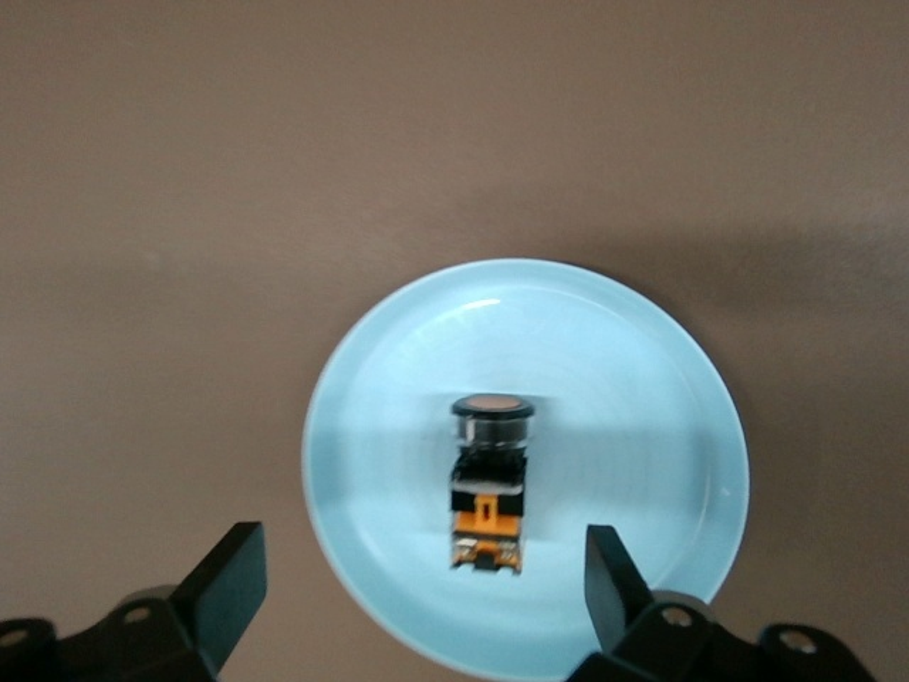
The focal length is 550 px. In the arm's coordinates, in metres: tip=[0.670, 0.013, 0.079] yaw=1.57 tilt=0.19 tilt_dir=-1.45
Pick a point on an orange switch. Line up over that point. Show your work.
Orange switch: at (490, 485)
Going straight down, the gripper lands at: (456, 492)
Gap right in the picture ≈ 0.014 m
Gap up in the picture ≈ 0.004 m
Picture right, in the arm's axes = (cos(yaw), sin(yaw)) = (cos(1.57), sin(1.57)) = (0.001, 1.000)
Picture up, in the arm's axes = (-sin(yaw), cos(yaw)) = (-1.000, 0.001)
Move = gap right * picture right + gap up * picture up = 0.014 * (0.001, 1.000) + 0.004 * (-1.000, 0.001) = (-0.004, 0.014) m
Goal = tip + move = (0.670, 0.013) + (-0.004, 0.014) = (0.666, 0.027) m
Distance to move = sqrt((-0.004)^2 + 0.014^2) = 0.015 m
Lined up before moving (within 0.02 m)? 0.015 < 0.02, so yes
